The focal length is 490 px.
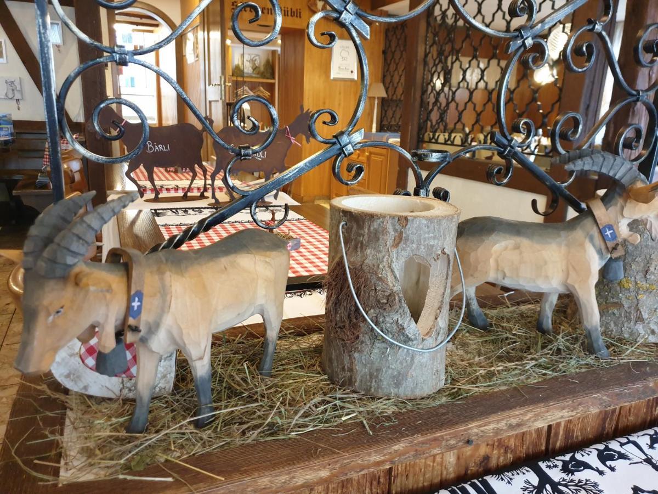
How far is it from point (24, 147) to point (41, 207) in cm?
137

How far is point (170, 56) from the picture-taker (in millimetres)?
6996

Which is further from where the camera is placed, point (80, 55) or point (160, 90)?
point (160, 90)

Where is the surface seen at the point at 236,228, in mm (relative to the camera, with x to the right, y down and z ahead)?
(-352, -72, 1858)

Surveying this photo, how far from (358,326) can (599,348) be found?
487 millimetres

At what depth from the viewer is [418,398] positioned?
77 cm

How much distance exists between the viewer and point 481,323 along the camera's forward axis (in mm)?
1012

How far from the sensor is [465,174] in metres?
2.02

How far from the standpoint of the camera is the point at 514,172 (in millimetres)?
1765

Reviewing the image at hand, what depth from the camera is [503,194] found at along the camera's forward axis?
6.07 feet

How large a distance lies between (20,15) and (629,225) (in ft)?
13.9

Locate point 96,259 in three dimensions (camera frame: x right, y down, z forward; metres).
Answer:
(-0.94, 0.05, 1.97)

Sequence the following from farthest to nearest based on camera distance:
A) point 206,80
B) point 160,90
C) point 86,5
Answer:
point 160,90 > point 206,80 > point 86,5

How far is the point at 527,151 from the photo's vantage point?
2328mm

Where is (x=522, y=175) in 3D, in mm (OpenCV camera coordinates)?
(687, -254, 1738)

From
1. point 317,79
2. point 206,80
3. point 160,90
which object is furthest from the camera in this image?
point 160,90

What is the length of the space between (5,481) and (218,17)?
309 cm

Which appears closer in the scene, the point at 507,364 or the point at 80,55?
the point at 507,364

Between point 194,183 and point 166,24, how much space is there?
3714 mm

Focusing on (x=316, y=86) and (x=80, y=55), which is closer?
(x=80, y=55)

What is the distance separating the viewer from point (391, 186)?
4.24 meters

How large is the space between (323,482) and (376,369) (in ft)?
0.61

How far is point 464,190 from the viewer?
206 centimetres
